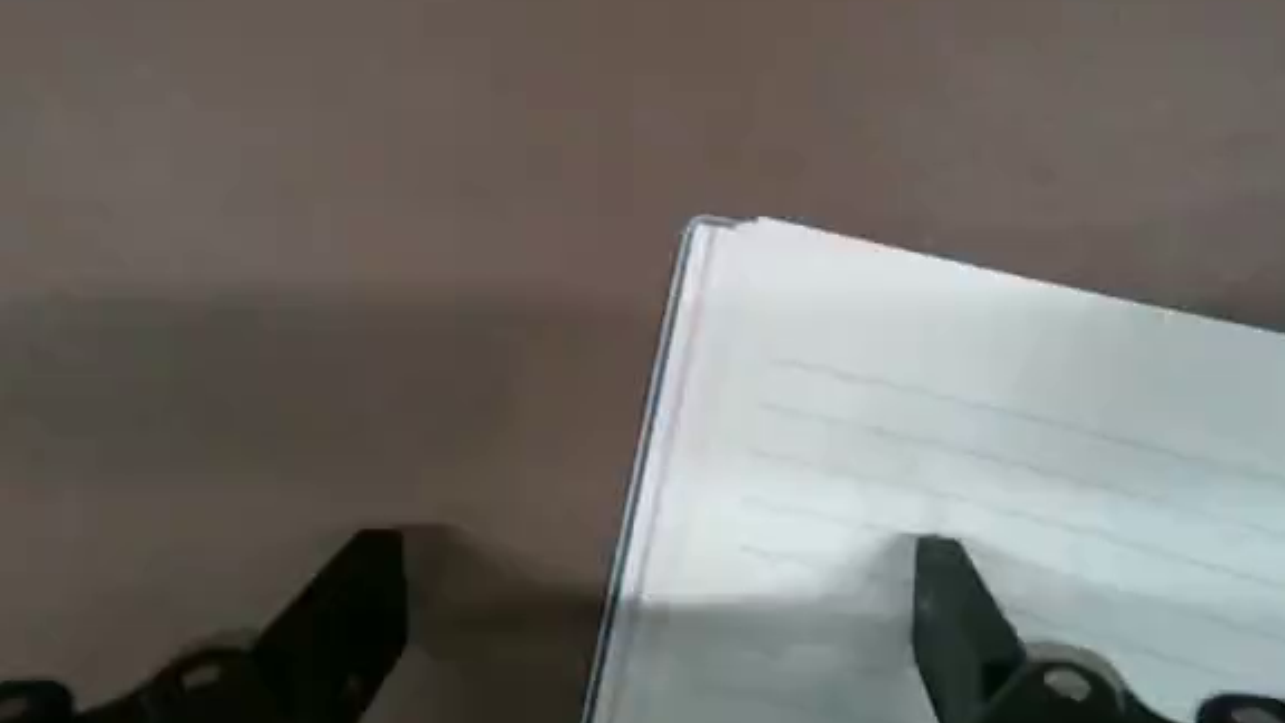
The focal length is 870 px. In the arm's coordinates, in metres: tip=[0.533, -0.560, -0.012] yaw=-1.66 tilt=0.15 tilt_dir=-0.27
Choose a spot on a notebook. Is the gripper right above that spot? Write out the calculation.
Notebook: at (1179, 496)
Going straight down, the gripper lands at: (663, 545)
Error right in the image: about 0.084 m
Error up in the image: about 0.013 m
Image right, in the arm's axes = (cos(yaw), sin(yaw)) = (cos(-1.66), sin(-1.66)) = (-0.089, -0.996)
Image up, in the arm's axes = (-sin(yaw), cos(yaw)) = (0.996, -0.089)
Move = error right * image right + error up * image up = 0.084 * (-0.089, -0.996) + 0.013 * (0.996, -0.089) = (0.005, -0.085) m
Goal = tip + move = (0.533, -0.560) + (0.005, -0.085) = (0.538, -0.645) m
Length of the move = sqrt(0.005^2 + (-0.085)^2) = 0.085 m
Lined up (within 0.02 m)? 0.085 >= 0.02, so no
